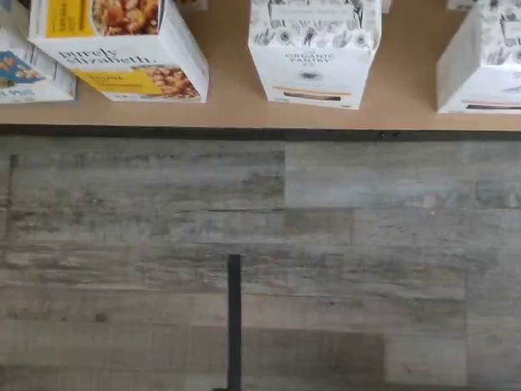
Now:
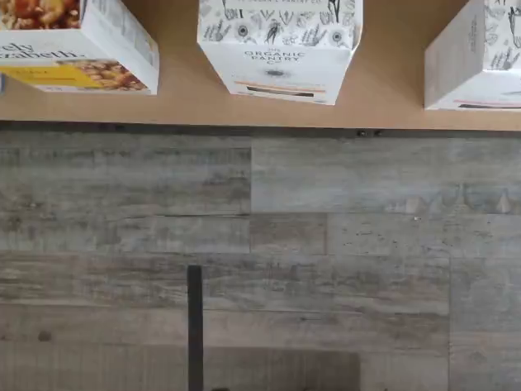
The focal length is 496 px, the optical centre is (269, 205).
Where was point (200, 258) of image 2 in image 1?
[239, 248]
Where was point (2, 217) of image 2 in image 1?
[67, 212]
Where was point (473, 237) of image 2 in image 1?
[486, 229]
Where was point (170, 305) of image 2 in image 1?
[212, 290]
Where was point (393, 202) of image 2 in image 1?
[412, 198]
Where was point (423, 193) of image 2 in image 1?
[440, 190]
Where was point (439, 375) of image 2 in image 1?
[458, 356]
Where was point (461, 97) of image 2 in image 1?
[467, 97]
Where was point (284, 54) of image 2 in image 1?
[317, 56]
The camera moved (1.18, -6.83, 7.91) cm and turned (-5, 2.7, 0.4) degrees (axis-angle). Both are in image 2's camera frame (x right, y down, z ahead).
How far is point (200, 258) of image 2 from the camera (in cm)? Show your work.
Match in image 1: (239, 248)
Lens distortion: small
Without the rotation = (239, 248) rotated by (5, -2.7, -0.4) degrees = (216, 205)
Parallax in y = 205 − 258 = -53 px
Pixels from centre = 205 − 205 = 0 px
Depth = (focal length × move down − pixels from centre × move ahead) ÷ parallax = (496 × (-6.83) − 0 × 7.91) ÷ (-53) = (-3387.68 − 0) ÷ (-53) = -3387.68 ÷ (-53) = 63.9 cm
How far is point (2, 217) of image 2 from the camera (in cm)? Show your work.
Match in image 1: (67, 212)
Lens distortion: small
Without the rotation = (67, 212) rotated by (5, -2.7, -0.4) degrees = (39, 170)
Parallax in y = 170 − 217 = -47 px
Pixels from centre = 170 − 205 = -35 px
Depth = (focal length × move down − pixels from centre × move ahead) ÷ parallax = (496 × (-6.83) − (-35) × 7.91) ÷ (-47) = (-3387.68 − (-276.85)) ÷ (-47) = -3110.83 ÷ (-47) = 66.2 cm
